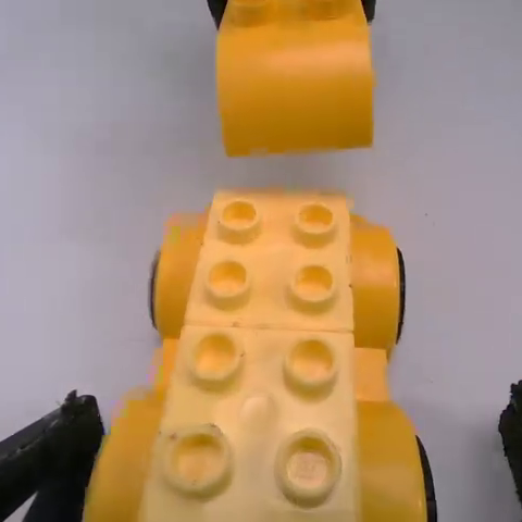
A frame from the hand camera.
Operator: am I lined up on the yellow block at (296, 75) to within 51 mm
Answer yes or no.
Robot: no
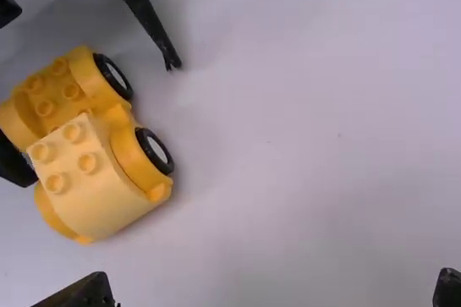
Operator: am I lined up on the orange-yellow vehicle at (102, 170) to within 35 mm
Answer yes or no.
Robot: no
